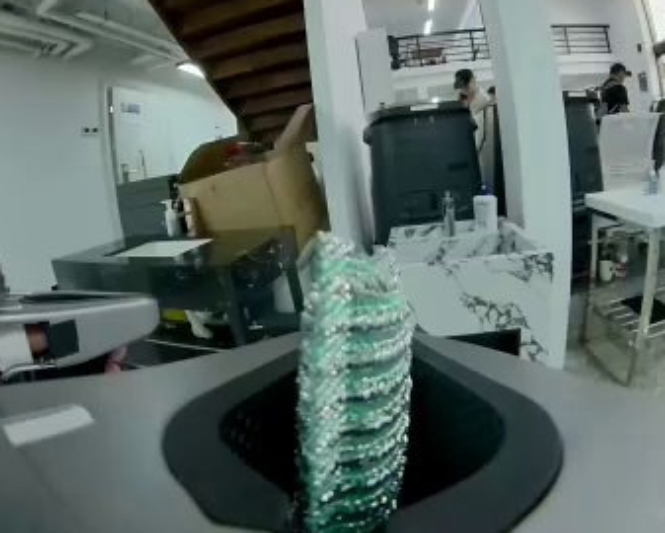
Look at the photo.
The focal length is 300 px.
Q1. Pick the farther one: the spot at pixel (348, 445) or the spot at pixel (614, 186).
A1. The spot at pixel (614, 186)

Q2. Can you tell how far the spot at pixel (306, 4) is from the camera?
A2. 1.08 m

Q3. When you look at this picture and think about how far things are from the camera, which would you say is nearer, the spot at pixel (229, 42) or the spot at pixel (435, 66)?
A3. The spot at pixel (229, 42)

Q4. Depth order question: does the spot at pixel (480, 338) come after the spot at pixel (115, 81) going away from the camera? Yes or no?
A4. No

